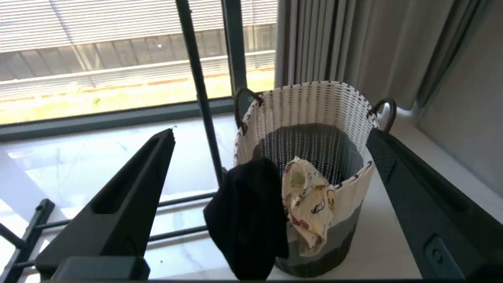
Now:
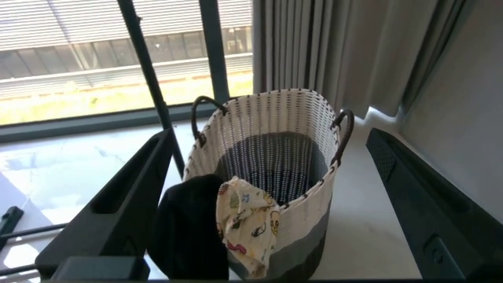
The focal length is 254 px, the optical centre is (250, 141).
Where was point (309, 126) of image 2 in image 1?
[337, 118]
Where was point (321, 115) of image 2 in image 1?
[352, 106]
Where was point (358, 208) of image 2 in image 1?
[382, 196]
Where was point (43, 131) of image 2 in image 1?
[59, 128]
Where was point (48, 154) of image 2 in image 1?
[67, 150]
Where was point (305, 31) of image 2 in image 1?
[328, 28]
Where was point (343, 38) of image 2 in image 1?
[363, 35]
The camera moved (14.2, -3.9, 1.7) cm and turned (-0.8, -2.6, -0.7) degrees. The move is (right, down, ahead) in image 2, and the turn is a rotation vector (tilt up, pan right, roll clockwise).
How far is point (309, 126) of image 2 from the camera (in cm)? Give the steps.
Match in image 1: (337, 118)
Lens distortion: small
Without the rotation = (337, 118) rotated by (0.8, 2.6, 0.7) degrees = (351, 115)
Parallax in x = 351 − 309 = 42 px
Pixels from centre = 351 − 250 = 101 px
Depth = (focal length × move right − pixels from centre × move ahead) / parallax = (254 × 14.2 − 101 × 1.7) / 42 = (3606.8 − 171.7) / 42 = 3435.1 / 42 = 81.8 cm
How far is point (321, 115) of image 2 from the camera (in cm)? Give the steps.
Match in image 1: (352, 106)
Lens distortion: small
Without the rotation = (352, 106) rotated by (0.8, 2.6, 0.7) degrees = (366, 103)
Parallax in x = 366 − 321 = 45 px
Pixels from centre = 366 − 250 = 116 px
Depth = (focal length × move right − pixels from centre × move ahead) / parallax = (254 × 14.2 − 116 × 1.7) / 45 = (3606.8 − 197.2) / 45 = 3409.6 / 45 = 75.8 cm
